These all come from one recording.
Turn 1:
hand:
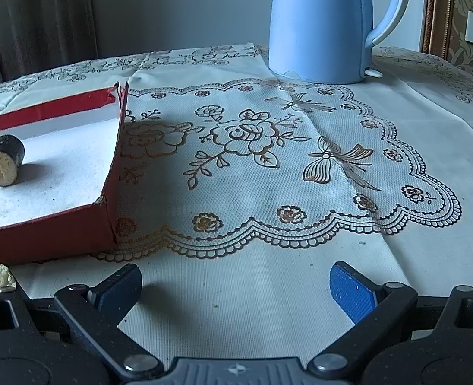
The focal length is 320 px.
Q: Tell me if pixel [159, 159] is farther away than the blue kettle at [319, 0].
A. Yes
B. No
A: B. No
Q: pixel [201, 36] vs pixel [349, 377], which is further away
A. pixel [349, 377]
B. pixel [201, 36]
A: B. pixel [201, 36]
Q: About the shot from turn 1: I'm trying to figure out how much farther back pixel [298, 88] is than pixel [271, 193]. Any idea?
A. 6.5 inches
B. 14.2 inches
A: A. 6.5 inches
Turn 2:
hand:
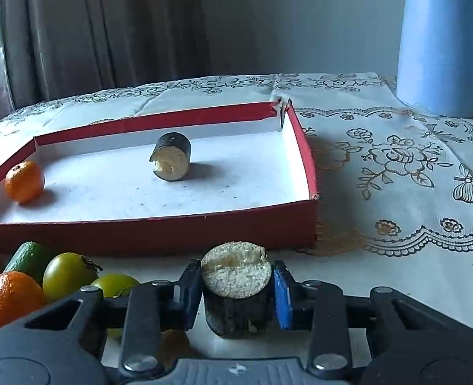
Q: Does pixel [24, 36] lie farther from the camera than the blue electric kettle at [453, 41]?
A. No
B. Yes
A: B. Yes
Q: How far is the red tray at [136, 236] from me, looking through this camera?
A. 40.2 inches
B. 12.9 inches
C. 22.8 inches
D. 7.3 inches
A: D. 7.3 inches
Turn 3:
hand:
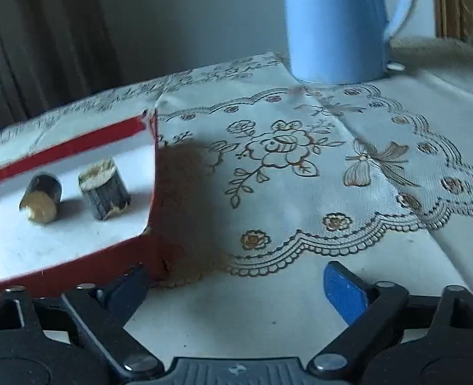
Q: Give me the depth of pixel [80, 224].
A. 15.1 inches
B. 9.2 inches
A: B. 9.2 inches
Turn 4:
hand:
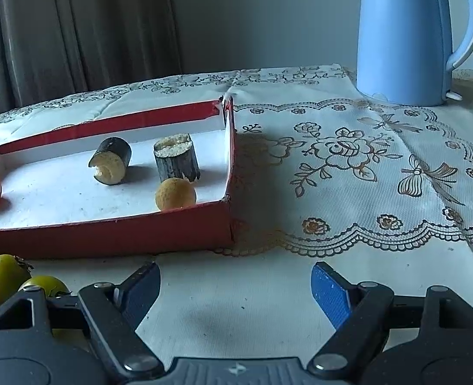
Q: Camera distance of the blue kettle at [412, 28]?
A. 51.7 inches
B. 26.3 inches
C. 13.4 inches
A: C. 13.4 inches
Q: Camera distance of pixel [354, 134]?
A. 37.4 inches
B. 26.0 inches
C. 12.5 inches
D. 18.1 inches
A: C. 12.5 inches
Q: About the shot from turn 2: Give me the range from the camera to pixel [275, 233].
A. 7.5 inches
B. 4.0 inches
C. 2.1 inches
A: A. 7.5 inches
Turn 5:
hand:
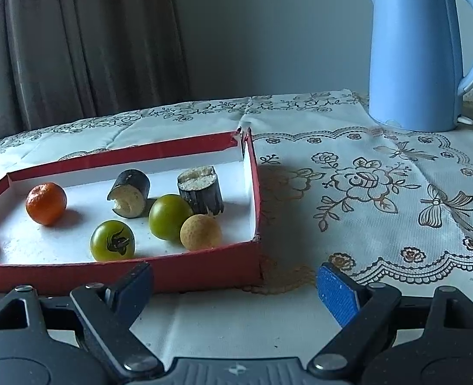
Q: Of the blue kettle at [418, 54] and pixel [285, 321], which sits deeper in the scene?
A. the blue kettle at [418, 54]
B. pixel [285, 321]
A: A. the blue kettle at [418, 54]
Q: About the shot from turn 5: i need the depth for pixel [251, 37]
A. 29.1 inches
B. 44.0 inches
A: B. 44.0 inches
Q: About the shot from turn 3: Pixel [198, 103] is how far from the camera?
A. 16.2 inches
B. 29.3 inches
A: A. 16.2 inches
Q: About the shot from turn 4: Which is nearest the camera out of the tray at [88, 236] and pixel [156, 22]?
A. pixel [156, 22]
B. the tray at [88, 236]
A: B. the tray at [88, 236]
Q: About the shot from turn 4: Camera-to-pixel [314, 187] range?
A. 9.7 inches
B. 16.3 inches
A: A. 9.7 inches
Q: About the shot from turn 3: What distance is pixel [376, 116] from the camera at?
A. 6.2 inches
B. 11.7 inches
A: B. 11.7 inches
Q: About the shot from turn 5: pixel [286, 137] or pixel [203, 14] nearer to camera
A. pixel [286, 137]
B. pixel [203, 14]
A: A. pixel [286, 137]
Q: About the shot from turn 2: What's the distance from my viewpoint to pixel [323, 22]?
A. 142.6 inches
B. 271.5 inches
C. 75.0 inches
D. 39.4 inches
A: D. 39.4 inches
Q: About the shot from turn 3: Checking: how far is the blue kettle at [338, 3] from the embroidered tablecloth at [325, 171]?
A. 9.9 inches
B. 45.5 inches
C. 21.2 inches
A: A. 9.9 inches
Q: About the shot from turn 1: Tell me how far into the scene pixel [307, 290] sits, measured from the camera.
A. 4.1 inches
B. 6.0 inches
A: B. 6.0 inches
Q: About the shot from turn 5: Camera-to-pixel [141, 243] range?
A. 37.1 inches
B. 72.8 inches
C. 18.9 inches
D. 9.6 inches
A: D. 9.6 inches
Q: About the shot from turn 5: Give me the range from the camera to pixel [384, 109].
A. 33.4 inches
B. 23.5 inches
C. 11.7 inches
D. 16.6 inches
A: D. 16.6 inches
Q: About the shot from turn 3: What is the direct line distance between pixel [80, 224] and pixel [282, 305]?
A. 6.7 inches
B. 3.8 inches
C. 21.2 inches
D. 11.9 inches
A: A. 6.7 inches
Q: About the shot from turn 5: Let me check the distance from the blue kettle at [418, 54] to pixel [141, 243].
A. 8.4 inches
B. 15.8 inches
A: B. 15.8 inches
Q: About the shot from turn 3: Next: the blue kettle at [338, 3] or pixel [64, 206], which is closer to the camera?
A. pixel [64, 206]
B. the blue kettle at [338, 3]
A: A. pixel [64, 206]
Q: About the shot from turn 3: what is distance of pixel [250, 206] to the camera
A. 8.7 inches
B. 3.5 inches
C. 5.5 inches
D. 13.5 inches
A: A. 8.7 inches
